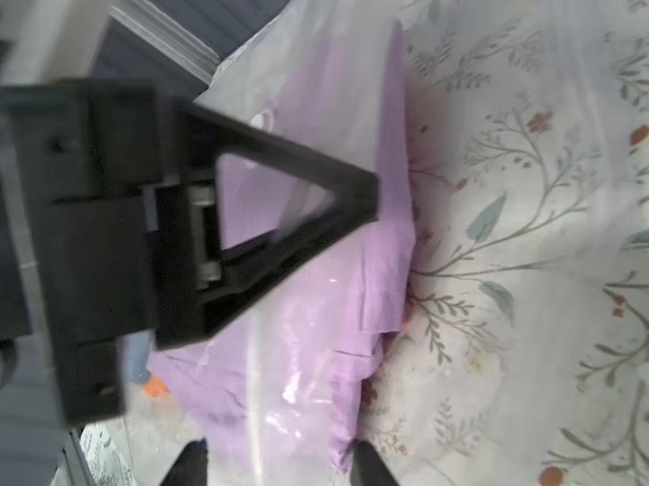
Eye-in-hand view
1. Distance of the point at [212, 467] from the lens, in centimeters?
32.8
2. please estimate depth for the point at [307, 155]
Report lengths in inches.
4.5
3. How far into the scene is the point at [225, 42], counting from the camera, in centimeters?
77.2
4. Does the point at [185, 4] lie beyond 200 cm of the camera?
no
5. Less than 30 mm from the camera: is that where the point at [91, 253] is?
no
